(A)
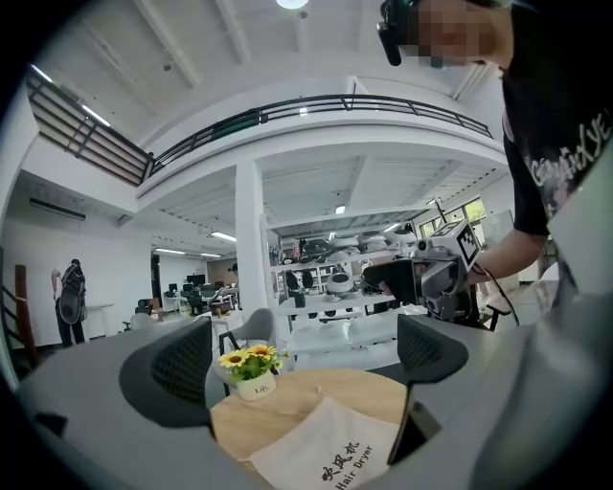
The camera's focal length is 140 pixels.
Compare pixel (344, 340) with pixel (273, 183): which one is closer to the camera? pixel (344, 340)
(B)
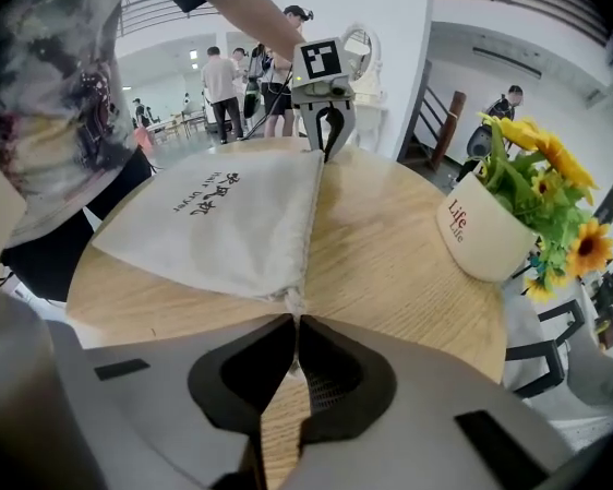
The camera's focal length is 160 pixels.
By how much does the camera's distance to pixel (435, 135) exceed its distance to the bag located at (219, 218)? roughly 1.85 metres
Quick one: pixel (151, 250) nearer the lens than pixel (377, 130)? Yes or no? yes
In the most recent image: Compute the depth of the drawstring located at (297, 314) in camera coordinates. roughly 0.11 metres
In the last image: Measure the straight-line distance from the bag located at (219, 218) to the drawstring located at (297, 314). roughly 0.13 metres
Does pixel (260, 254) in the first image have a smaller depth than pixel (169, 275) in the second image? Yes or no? no
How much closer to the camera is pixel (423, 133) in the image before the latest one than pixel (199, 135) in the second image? 1.83 metres
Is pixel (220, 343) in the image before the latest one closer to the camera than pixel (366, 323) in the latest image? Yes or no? no
